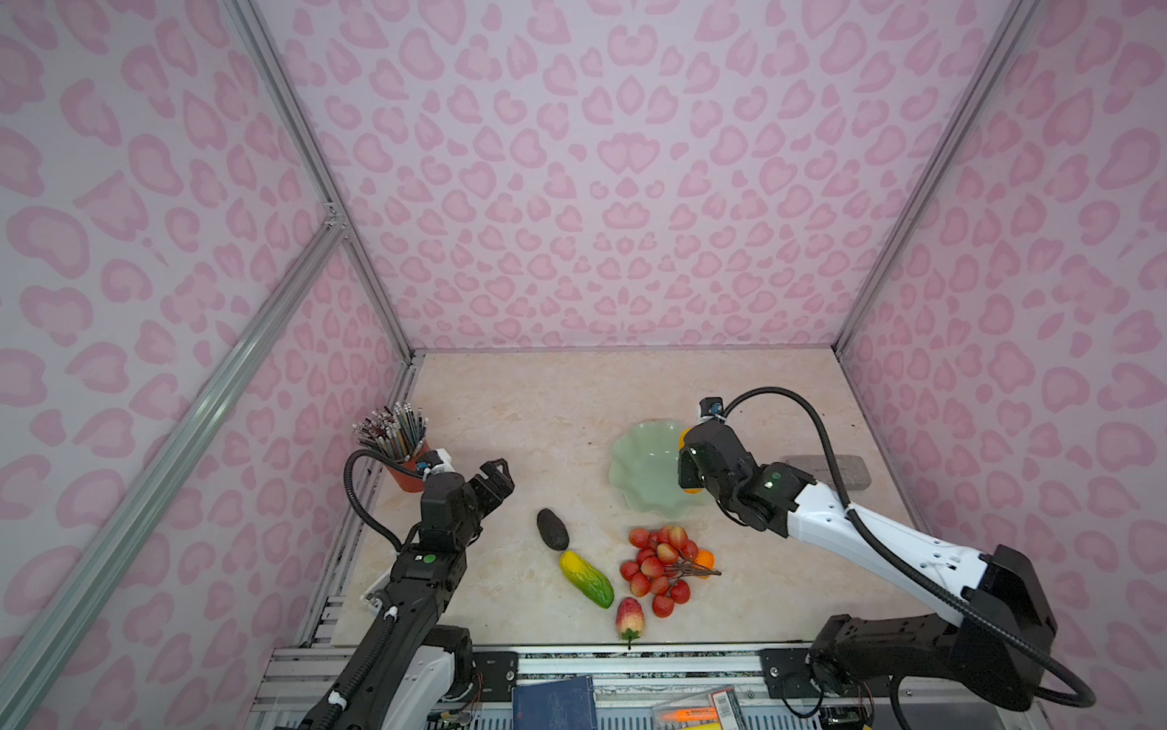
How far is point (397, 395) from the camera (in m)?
1.199
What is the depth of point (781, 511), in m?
0.546
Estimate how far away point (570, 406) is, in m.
1.120
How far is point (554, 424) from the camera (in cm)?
108.4
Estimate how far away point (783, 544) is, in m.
0.897
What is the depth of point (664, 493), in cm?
95.4
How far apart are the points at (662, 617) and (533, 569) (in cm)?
25.2
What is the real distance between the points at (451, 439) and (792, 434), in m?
0.791
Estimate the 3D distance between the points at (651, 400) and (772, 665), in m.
0.587
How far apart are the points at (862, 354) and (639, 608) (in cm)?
87.9
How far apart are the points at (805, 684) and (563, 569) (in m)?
0.436
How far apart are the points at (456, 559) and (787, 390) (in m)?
0.521
